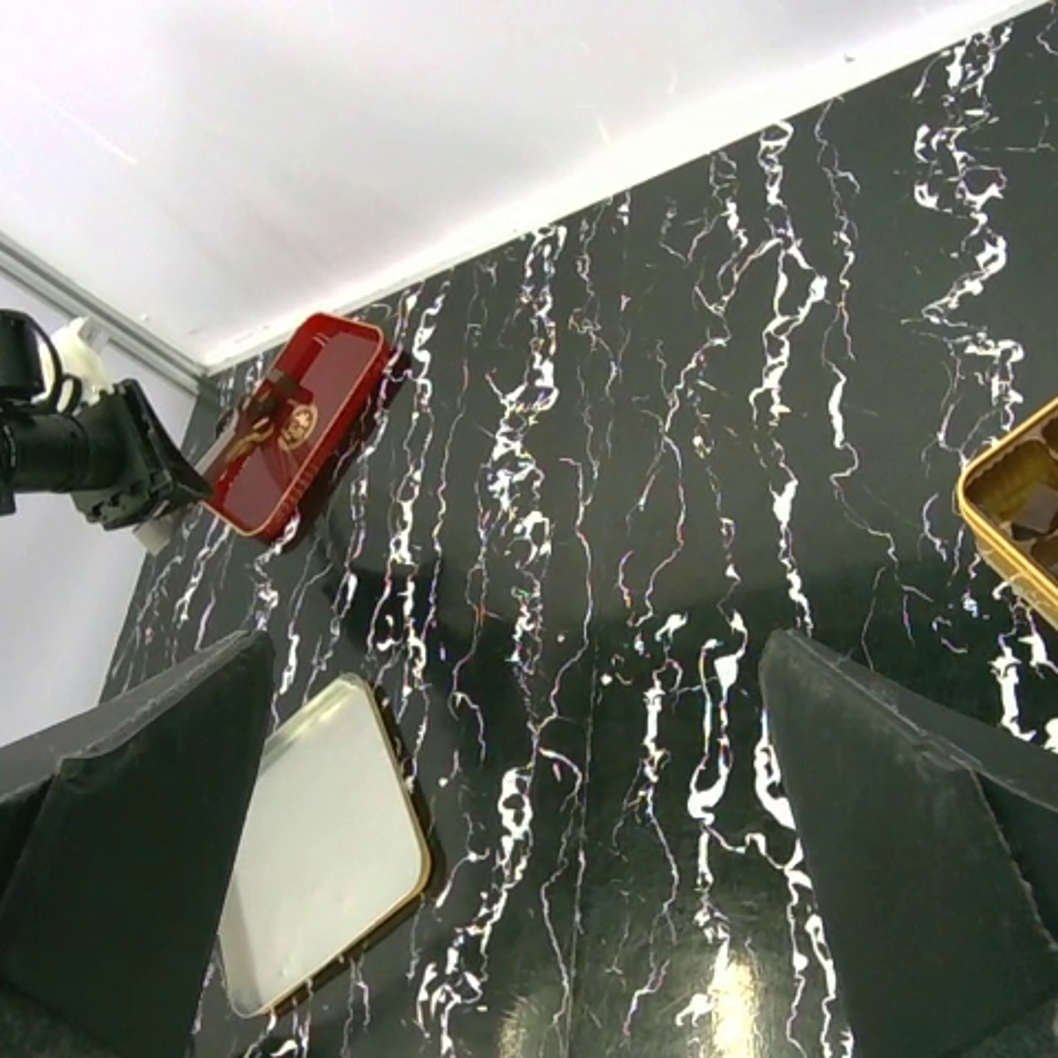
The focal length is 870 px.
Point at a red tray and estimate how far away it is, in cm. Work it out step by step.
Pixel: (287, 430)
Edge pixels: (224, 519), (363, 325)
Apparent size = sqrt((363 - 224)**2 + (519 - 325)**2) = 239 px
Physical size ~ 24.4 cm
Distance = focal length * physical size / apparent size = 870 * 24.4 / 239 = 88.8 cm
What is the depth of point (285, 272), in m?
0.927
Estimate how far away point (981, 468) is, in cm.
41.2
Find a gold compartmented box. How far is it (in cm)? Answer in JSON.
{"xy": [1056, 490], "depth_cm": 41.1}
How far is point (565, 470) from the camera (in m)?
0.646
